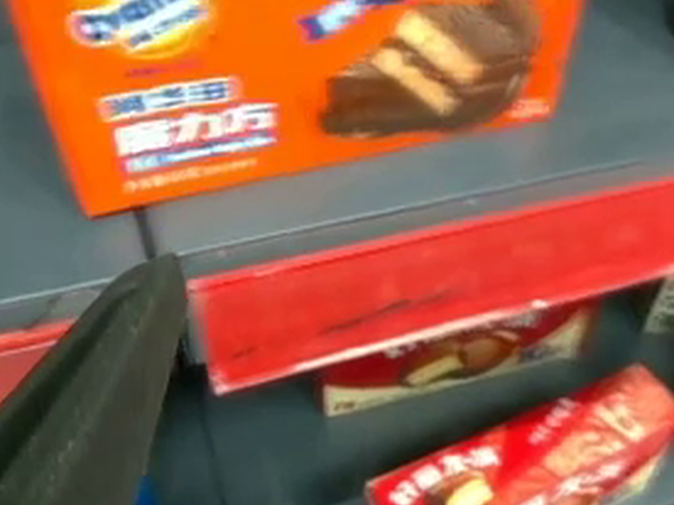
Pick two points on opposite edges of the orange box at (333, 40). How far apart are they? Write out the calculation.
Physical size ≈ 16.9 cm
Endpoints: (23, 40), (569, 40)
Size in pixels = 569 − 23 = 546 px
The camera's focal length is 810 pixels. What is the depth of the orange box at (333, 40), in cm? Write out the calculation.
Distance from the camera = focal length × physical size ÷ size in pixels = 810 × 16.9 ÷ 546 = 25.1 cm
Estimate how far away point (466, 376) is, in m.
0.691
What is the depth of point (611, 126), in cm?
30.3
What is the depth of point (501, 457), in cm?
53.6
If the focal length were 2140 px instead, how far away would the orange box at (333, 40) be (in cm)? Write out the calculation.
Distance from the camera = focal length × physical size ÷ size in pixels = 2140 × 16.9 ÷ 546 = 66.2 cm
